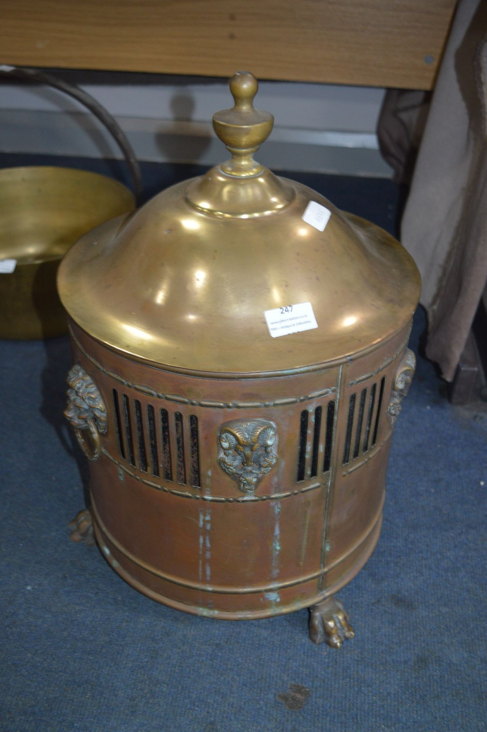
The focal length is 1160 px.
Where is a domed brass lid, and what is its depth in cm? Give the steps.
Position in the image: (237, 268)
Endpoints: (61, 271), (416, 268)
Size in pixels = √((416 - 61)² + (271 - 268)²) = 355 px
Actual size ≈ 33.2 cm
Depth = focal length · actual size / size in pixels = 1160 · 33.2 / 355 = 108.5 cm
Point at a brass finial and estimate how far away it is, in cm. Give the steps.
Position in the image: (242, 127)
Endpoints: (241, 177), (244, 71)
Size in pixels = √((244 - 241)² + (177 - 71)²) = 106 px
Actual size ≈ 9.9 cm
Depth = focal length · actual size / size in pixels = 1160 · 9.9 / 106 = 108.3 cm
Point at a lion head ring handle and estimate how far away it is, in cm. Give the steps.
Position in the image: (85, 411)
Endpoints: (77, 364), (94, 459)
Size in pixels = √((94 - 77)² + (459 - 364)²) = 97 px
Actual size ≈ 9.5 cm
Depth = focal length · actual size / size in pixels = 1160 · 9.5 / 97 = 113.6 cm
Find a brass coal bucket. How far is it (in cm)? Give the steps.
Position in the image: (238, 388)
Endpoints: (238, 76), (238, 616)
Size in pixels = 616 - 76 = 540 px
Actual size ≈ 51.7 cm
Depth = focal length · actual size / size in pixels = 1160 · 51.7 / 540 = 111.1 cm
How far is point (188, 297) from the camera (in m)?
1.069
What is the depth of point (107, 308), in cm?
109.9
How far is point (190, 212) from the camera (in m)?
1.106
